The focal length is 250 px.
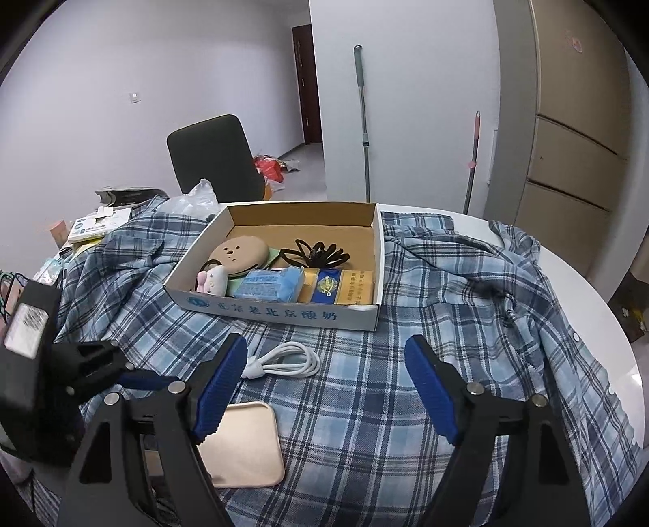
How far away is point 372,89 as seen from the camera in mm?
998

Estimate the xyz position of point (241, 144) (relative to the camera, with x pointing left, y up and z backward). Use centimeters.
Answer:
(37.1, 57.2, -97.8)

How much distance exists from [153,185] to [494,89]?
226.6 centimetres

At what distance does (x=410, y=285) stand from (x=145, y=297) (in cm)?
35.4

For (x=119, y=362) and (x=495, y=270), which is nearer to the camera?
(x=119, y=362)

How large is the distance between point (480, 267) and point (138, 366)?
405mm

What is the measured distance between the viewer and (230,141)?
3.037ft

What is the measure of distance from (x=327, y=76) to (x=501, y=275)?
1302 mm

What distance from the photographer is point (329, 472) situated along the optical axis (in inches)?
5.44

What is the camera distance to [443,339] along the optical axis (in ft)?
0.696

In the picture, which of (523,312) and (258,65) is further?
(258,65)

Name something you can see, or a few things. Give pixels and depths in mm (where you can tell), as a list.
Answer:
- beige cabinet (576, 141)
- pink plush (213, 282): 255 mm
- blue pack (271, 283): 233 mm
- cardboard box (284, 315): 237 mm
- round white table (576, 275)
- black chair (211, 157): 934 mm

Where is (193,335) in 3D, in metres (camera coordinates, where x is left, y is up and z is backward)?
(0.145, -0.072, -0.245)

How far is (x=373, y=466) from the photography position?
0.139 metres

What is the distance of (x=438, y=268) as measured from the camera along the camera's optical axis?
290 millimetres

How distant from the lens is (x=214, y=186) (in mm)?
1034

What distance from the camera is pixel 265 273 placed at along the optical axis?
245 mm

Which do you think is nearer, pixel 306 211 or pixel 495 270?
pixel 495 270
